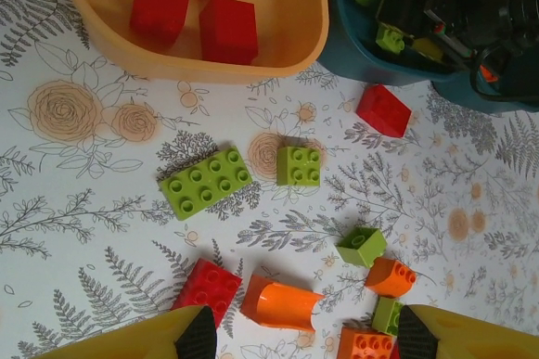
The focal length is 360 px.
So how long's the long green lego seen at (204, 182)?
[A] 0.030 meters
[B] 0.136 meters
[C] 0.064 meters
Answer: [C] 0.064 meters
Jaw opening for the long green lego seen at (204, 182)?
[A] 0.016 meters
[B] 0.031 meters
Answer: [B] 0.031 meters
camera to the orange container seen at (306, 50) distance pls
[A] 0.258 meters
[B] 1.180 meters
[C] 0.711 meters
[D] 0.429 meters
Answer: [A] 0.258 meters
